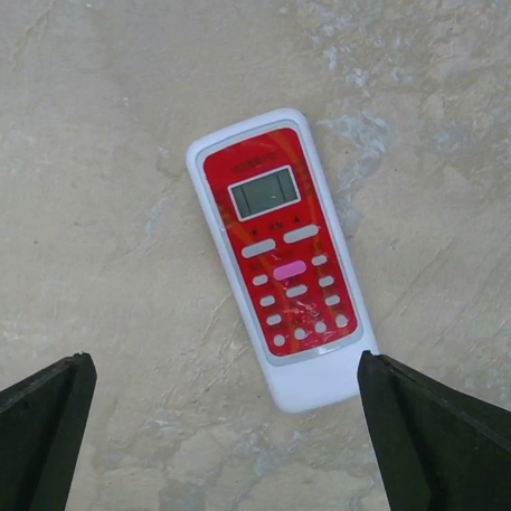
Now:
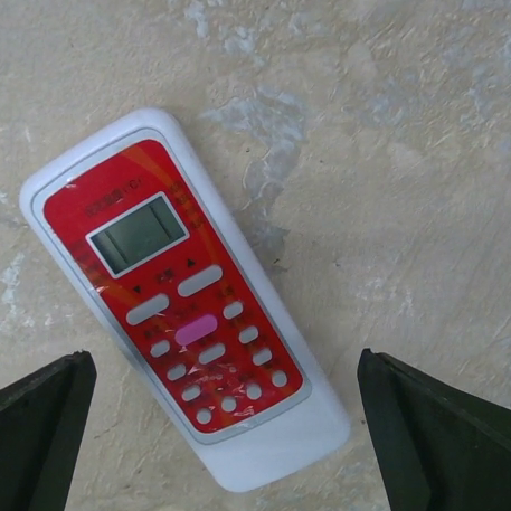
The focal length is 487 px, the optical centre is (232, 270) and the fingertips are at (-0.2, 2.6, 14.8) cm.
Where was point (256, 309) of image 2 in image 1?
[335, 263]
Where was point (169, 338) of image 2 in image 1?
[268, 273]
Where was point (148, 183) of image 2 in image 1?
[280, 158]
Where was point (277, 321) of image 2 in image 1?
[348, 275]
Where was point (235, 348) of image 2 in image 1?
[314, 290]
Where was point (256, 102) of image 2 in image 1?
[359, 120]
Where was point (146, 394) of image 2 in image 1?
[230, 324]
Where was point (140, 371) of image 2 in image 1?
[239, 296]
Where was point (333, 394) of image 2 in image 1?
[376, 344]
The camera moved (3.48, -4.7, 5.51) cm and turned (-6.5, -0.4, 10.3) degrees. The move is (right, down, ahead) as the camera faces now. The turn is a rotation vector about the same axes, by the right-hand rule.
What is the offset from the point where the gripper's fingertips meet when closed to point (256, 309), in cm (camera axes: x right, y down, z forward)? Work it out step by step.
In image 1: (335, 263)
Lens distortion: small
Corrected for the turn = (335, 263) rotated by (6.5, 0.4, -10.3) degrees = (332, 189)
Shift in y = 189 - 309 = -120 px
Pixels from centre = 189 - 270 = -81 px
Depth = (focal length * move down - pixels from centre * move ahead) / shift = (487 * (-4.7) - (-81) * 5.51) / (-120) = (-2288.9 - (-446.31)) / (-120) = -1842.59 / (-120) = 15.4 cm
Right of the camera = (x - centre x) * depth / focal length = (256 - 232) * 15.4 / 487 = 0.8 cm
Down from the camera = (y - centre y) * depth / focal length = (309 - 270) * 15.4 / 487 = 1.2 cm
Offset = (right, down, depth) - fingertips = (0.8, 1.2, 15.4) - (-0.2, 2.6, 14.8) = (1.0, -1.4, 0.6) cm
Is that point where the fingertips would close? maybe
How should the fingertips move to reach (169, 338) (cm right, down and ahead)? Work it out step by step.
In image 1: (268, 273)
Lens distortion: small
Corrected for the turn = (268, 273) rotated by (6.5, 0.4, -10.3) degrees = (267, 211)
Shift in y = 211 - 338 = -127 px
Pixels from centre = 211 - 270 = -59 px
Depth = (focal length * move down - pixels from centre * move ahead) / shift = (487 * (-4.7) - (-59) * 5.51) / (-127) = (-2288.9 - (-325.09)) / (-127) = -1963.81 / (-127) = 15.5 cm
Right of the camera = (x - centre x) * depth / focal length = (169 - 232) * 15.5 / 487 = -2.0 cm
Down from the camera = (y - centre y) * depth / focal length = (338 - 270) * 15.5 / 487 = 2.2 cm
Offset = (right, down, depth) - fingertips = (-2.0, 2.2, 15.5) - (-0.2, 2.6, 14.8) = (-1.8, -0.4, 0.7) cm
Is that point where the fingertips would close? maybe
